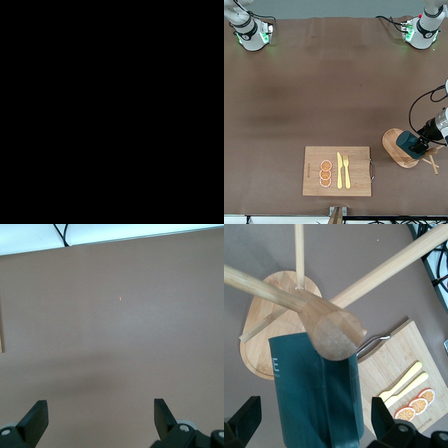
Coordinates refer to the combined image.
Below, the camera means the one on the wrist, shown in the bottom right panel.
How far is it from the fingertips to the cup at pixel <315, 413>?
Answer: ~0.039 m.
